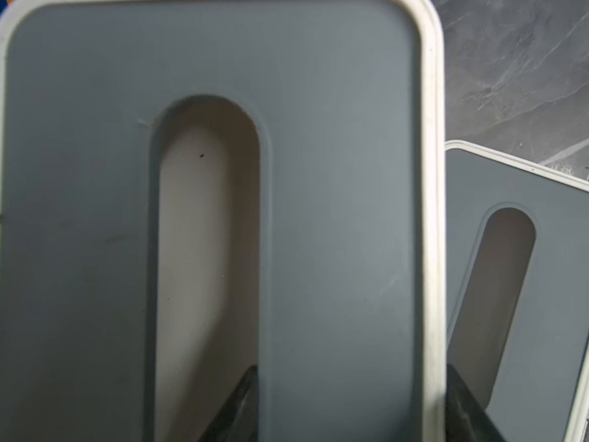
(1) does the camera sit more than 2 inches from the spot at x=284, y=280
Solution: Yes.
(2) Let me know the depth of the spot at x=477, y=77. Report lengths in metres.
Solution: 0.319 metres.
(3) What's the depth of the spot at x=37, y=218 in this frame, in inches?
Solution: 3.9 inches.
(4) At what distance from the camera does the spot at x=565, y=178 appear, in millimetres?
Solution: 183 millimetres.
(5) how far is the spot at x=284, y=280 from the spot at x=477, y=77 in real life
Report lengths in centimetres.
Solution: 34.3 centimetres.
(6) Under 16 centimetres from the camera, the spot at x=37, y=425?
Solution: Yes.
